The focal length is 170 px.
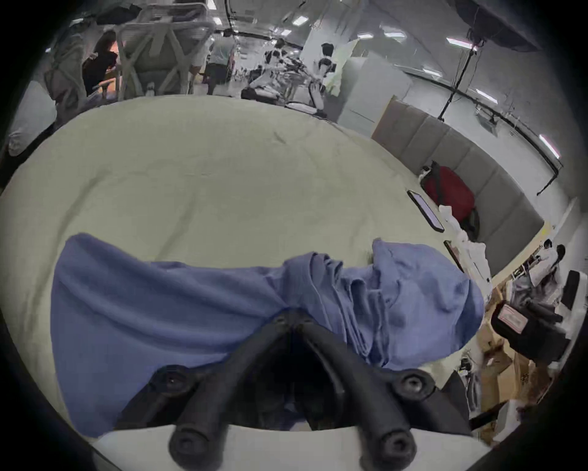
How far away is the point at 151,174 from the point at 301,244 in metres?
0.213

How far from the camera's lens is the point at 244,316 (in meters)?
0.106

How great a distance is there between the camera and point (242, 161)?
24.8cm

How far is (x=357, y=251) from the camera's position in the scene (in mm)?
200

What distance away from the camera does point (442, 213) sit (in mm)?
495

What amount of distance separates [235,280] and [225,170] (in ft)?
0.557

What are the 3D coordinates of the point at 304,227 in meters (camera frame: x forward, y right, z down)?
(0.195, 0.011, -0.009)

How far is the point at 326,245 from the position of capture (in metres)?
0.188

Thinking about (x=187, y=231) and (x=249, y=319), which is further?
(x=187, y=231)

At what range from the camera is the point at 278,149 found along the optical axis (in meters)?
0.320

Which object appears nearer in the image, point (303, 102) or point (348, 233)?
point (348, 233)

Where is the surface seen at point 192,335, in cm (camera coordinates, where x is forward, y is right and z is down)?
(8.8, -6.6, 6.5)

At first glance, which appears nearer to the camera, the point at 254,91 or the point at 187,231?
the point at 187,231

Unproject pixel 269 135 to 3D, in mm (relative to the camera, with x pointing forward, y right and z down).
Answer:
(369, -59, -240)

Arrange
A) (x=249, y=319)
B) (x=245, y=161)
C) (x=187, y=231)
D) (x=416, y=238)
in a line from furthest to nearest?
(x=416, y=238) > (x=245, y=161) > (x=187, y=231) > (x=249, y=319)

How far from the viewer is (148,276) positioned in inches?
3.65

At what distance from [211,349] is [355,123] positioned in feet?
11.315

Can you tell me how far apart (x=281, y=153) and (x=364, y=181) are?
19.3 centimetres

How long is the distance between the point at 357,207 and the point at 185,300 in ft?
0.864

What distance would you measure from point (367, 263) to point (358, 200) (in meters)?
0.138

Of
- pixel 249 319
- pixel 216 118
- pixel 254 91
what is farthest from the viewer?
pixel 254 91

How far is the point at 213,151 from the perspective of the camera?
244 millimetres

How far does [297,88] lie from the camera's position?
261.1 cm
